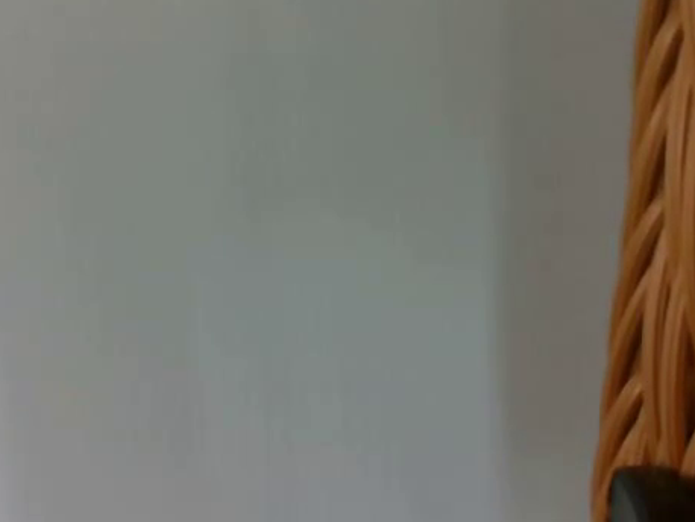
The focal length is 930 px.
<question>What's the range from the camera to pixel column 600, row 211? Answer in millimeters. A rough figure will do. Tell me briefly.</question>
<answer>Estimated at 287 mm.</answer>
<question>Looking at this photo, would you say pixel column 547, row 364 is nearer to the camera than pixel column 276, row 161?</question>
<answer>No.</answer>
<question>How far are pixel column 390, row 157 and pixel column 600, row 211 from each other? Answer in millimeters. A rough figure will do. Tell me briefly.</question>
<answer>roughly 72 mm</answer>
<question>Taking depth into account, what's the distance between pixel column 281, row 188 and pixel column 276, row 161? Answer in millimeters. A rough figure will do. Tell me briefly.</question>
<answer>About 7 mm apart.</answer>
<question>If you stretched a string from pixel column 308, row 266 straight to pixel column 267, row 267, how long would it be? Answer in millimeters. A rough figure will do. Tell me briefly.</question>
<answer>Just about 12 mm.</answer>
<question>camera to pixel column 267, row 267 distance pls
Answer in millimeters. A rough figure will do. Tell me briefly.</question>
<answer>About 253 mm.</answer>
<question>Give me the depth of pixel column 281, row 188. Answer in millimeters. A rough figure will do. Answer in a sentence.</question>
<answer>It's roughly 251 mm from the lens.</answer>
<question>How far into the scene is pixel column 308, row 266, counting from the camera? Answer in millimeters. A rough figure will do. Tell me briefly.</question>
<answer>Close to 257 mm.</answer>
